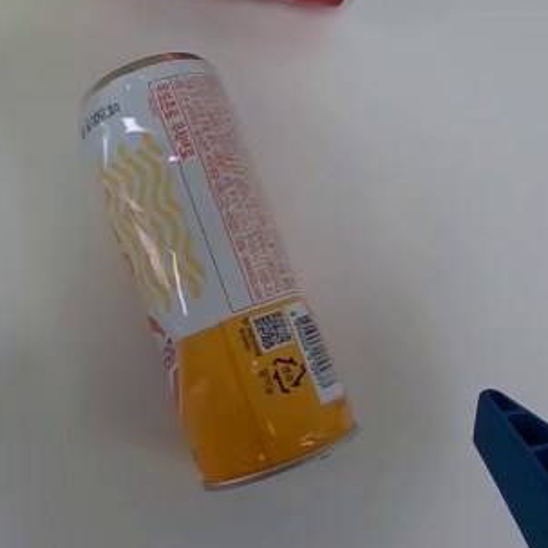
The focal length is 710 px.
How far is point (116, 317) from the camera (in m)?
0.25
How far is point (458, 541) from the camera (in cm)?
24.9
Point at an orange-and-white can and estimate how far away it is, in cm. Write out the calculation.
Pixel: (246, 369)
Edge pixels: (134, 63), (286, 468)
Size in the image = √((286 − 134)² + (468 − 63)²) = 433 px
Real size ≈ 13.0 cm
Distance = focal length × real size ÷ size in the image = 710 × 13.0 ÷ 433 = 21.3 cm
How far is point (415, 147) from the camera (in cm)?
29.0
